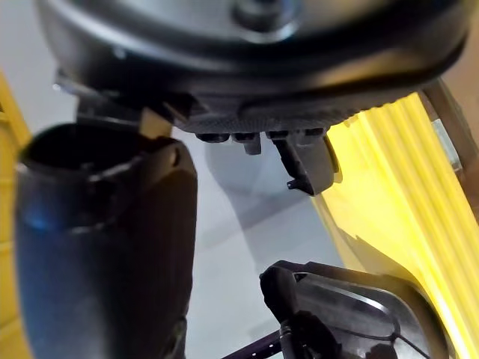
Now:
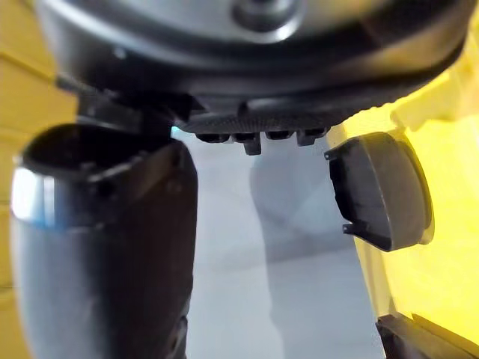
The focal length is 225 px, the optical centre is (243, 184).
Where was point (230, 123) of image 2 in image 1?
on the gripper
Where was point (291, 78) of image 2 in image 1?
on the gripper
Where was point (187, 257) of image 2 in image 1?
on the gripper
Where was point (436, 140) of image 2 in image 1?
hidden
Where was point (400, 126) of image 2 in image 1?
hidden
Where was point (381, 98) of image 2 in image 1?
on the gripper
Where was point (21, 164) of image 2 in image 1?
on the gripper
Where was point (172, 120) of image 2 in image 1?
on the gripper
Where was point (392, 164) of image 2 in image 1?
hidden
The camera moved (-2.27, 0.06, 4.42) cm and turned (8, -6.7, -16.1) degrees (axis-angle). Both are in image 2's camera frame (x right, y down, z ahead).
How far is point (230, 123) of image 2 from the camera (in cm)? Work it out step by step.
In image 1: it moves with the camera, so can't triangulate
Estimated depth ≈ 7.5 cm
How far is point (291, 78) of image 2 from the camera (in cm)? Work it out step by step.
In image 1: it moves with the camera, so can't triangulate
Estimated depth ≈ 5.1 cm
